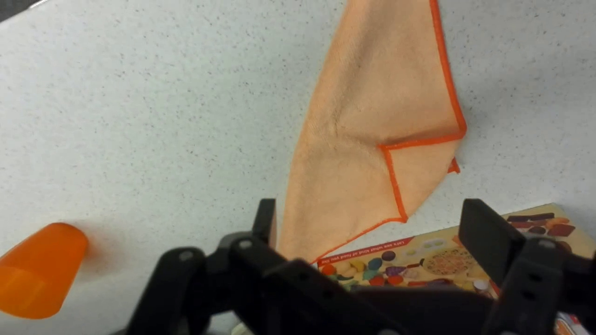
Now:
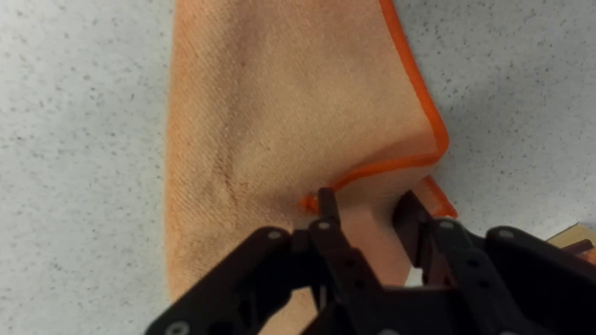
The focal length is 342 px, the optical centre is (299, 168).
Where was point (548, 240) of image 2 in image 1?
[527, 209]
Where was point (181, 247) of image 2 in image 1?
[304, 152]
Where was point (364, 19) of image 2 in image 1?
[427, 51]
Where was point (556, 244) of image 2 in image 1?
[531, 212]
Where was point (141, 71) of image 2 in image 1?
[308, 61]
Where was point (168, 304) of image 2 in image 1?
[283, 185]
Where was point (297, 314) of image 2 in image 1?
[351, 208]
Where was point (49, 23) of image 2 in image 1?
[276, 34]
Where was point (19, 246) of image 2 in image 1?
[228, 135]
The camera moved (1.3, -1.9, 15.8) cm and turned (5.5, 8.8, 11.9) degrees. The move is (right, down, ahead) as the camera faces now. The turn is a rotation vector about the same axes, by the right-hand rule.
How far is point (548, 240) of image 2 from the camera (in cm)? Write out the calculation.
In image 1: (527, 209)
Lens distortion: small
Without the rotation = (527, 209) rotated by (-5.5, -8.8, -11.9) degrees = (466, 198)
Disparity in x = 466 - 548 = -82 px
Pixels from centre = 466 - 299 = 167 px
Depth = (focal length × move right - pixels from centre × move ahead) / disparity = (342 × 1.3 - 167 × 15.8) / (-82) = (444.6 - 2638.6) / (-82) = -2194 / (-82) = 26.8 cm
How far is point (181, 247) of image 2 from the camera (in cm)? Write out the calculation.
In image 1: (304, 152)
Lens distortion: small
Without the rotation = (304, 152) rotated by (-5.5, -8.8, -11.9) degrees = (251, 189)
Disparity in x = 251 - 181 = 70 px
Pixels from centre = 251 - 299 = -48 px
Depth = (focal length × move right - pixels from centre × move ahead) / disparity = (342 × 1.3 - (-48) × 15.8) / 70 = (444.6 - (-758.4)) / 70 = 1203 / 70 = 17.2 cm
